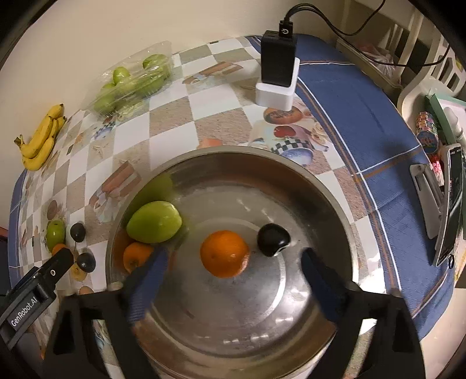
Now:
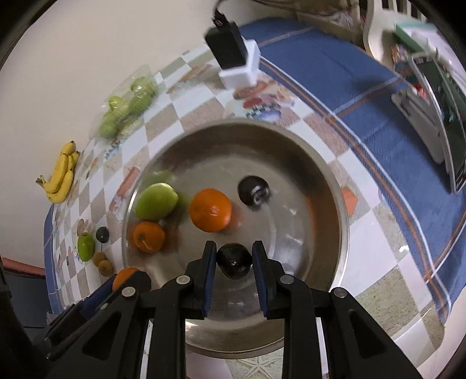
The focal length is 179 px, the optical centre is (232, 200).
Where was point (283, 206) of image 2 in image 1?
[297, 259]
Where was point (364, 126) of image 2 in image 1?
[383, 193]
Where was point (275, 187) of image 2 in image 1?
[294, 239]
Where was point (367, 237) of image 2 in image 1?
hidden
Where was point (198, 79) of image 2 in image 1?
[224, 78]
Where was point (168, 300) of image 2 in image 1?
on the gripper
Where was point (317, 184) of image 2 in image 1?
[337, 251]
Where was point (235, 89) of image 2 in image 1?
[267, 108]
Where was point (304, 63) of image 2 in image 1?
[342, 104]
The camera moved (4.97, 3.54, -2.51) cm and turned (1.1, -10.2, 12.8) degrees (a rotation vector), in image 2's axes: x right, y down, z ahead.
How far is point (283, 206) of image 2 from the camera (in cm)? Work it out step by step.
Match in image 1: (297, 259)
Lens distortion: too large to triangulate
Depth ≈ 16.2 cm
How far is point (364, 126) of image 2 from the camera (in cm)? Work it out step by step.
Match in image 1: (383, 193)
Lens distortion: too large to triangulate
Depth ≈ 14.9 cm
